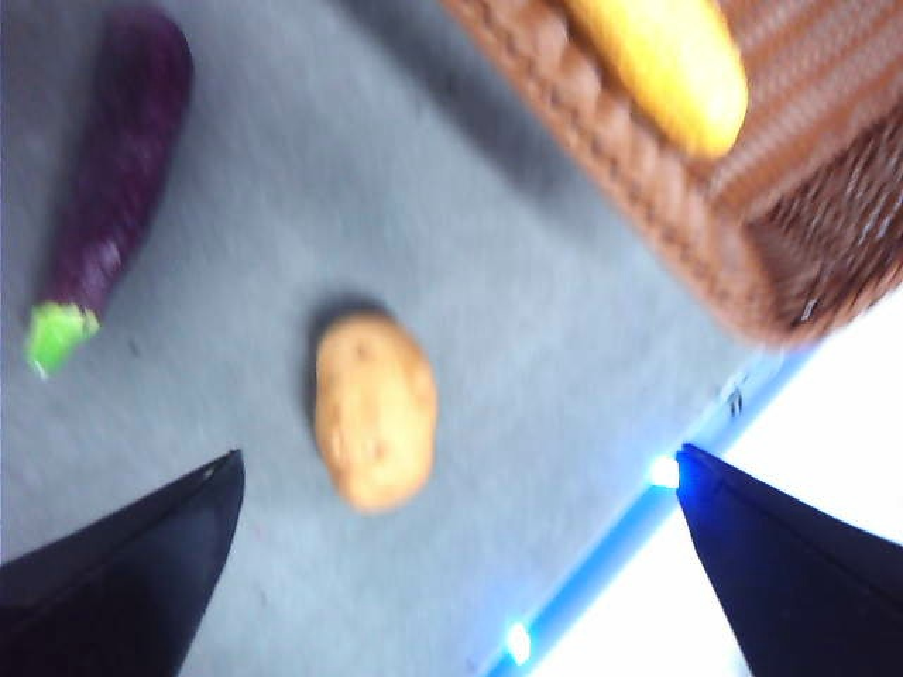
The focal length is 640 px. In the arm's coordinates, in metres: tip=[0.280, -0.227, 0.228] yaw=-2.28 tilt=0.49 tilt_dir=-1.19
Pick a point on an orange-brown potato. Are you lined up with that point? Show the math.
Orange-brown potato: at (374, 408)
Going straight down, the gripper lands at: (376, 425)
Error right in the image: about -0.002 m
Error up in the image: about 0.008 m
Image right, in the arm's axes = (cos(yaw), sin(yaw)) = (cos(-2.28), sin(-2.28)) = (-0.651, -0.759)
Image up, in the arm's axes = (-sin(yaw), cos(yaw)) = (0.759, -0.651)
Move = error right * image right + error up * image up = -0.002 * (-0.651, -0.759) + 0.008 * (0.759, -0.651) = (0.007, -0.004) m
New position = tip + move = (0.280, -0.227) + (0.007, -0.004) = (0.287, -0.231) m
Distance to move = sqrt(0.007^2 + (-0.004)^2) = 0.008 m
Lined up (within 0.02 m)? 0.008 < 0.02, so yes
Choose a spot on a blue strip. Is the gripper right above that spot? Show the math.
Blue strip: at (620, 563)
Going straight down, the gripper lands at: (376, 425)
Error right in the image: about 0.152 m
Error up in the image: about -0.088 m
Image right, in the arm's axes = (cos(yaw), sin(yaw)) = (cos(-2.28), sin(-2.28)) = (-0.651, -0.759)
Image up, in the arm's axes = (-sin(yaw), cos(yaw)) = (0.759, -0.651)
Move = error right * image right + error up * image up = 0.152 * (-0.651, -0.759) + (-0.088) * (0.759, -0.651) = (-0.166, -0.058) m
New position = tip + move = (0.280, -0.227) + (-0.166, -0.058) = (0.114, -0.285) m
Distance to move = sqrt((-0.166)^2 + (-0.058)^2) = 0.176 m
Lined up (within 0.02 m)? 0.176 >= 0.02, so no
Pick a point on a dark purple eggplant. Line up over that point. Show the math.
Dark purple eggplant: at (110, 171)
Going straight down, the gripper lands at: (376, 425)
Error right in the image: about -0.116 m
Error up in the image: about 0.114 m
Image right, in the arm's axes = (cos(yaw), sin(yaw)) = (cos(-2.28), sin(-2.28)) = (-0.651, -0.759)
Image up, in the arm's axes = (-sin(yaw), cos(yaw)) = (0.759, -0.651)
Move = error right * image right + error up * image up = -0.116 * (-0.651, -0.759) + 0.114 * (0.759, -0.651) = (0.162, 0.014) m
New position = tip + move = (0.280, -0.227) + (0.162, 0.014) = (0.442, -0.213) m
Distance to move = sqrt(0.162^2 + 0.014^2) = 0.163 m
Already lined up (within 0.02 m)? 0.163 >= 0.02, so no
